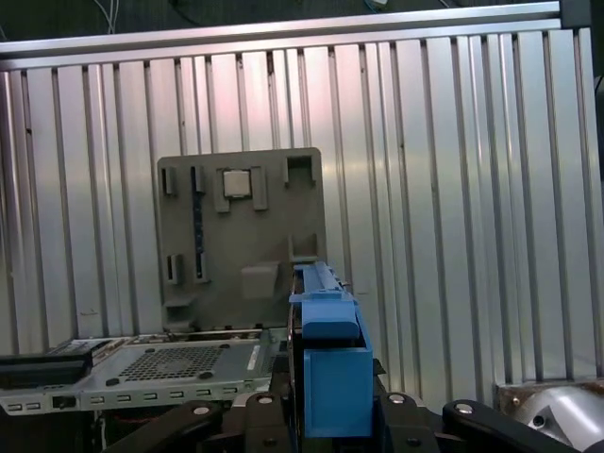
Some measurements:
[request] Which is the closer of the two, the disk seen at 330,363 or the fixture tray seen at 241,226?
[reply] The disk.
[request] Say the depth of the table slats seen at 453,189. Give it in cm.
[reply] 48.2 cm.
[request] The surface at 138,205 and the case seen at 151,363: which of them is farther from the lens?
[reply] The surface at 138,205.
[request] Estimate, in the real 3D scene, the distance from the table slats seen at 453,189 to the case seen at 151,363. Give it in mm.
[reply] 407 mm.
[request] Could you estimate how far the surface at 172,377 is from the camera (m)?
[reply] 0.325 m.
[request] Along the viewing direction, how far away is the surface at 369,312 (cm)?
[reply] 48.2 cm.
